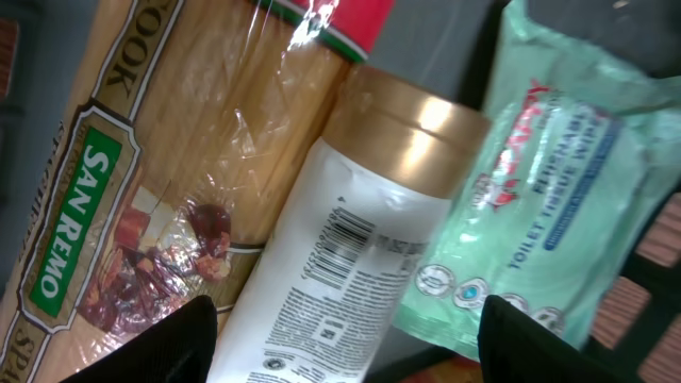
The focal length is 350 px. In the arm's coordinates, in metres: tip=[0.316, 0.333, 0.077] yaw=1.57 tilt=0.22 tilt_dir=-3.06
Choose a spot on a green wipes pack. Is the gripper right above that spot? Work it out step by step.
Green wipes pack: pixel (576, 175)
Where the gripper would land: (339, 282)
Offset right in the image ~ 0.079 m
Offset up in the image ~ 0.035 m
Image right, in the arm's axes = (cos(yaw), sin(yaw)) = (cos(1.57), sin(1.57)) = (0.001, 1.000)
Image up, in the arm's axes = (-sin(yaw), cos(yaw)) = (-1.000, 0.001)
Move = offset right * image right + offset up * image up = 0.079 * (0.001, 1.000) + 0.035 * (-1.000, 0.001) = (-0.035, 0.079) m
New position = tip + move = (0.316, 0.333) + (-0.035, 0.079) = (0.281, 0.412) m
Distance to move = sqrt((-0.035)**2 + 0.079**2) = 0.086 m
Lined up (within 0.02 m)? 0.086 >= 0.02, so no
